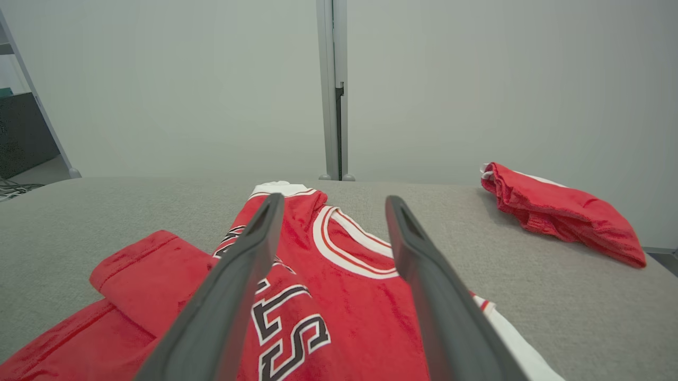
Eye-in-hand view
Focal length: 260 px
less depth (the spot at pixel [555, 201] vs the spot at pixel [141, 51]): The spot at pixel [555, 201]
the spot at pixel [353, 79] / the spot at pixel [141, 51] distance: 0.584 m
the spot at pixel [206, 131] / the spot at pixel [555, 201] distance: 0.817 m
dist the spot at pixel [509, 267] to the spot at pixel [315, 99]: 0.566 m
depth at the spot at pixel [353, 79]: 0.636 m
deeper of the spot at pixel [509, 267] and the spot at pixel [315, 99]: The spot at pixel [315, 99]
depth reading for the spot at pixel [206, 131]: 0.765 m
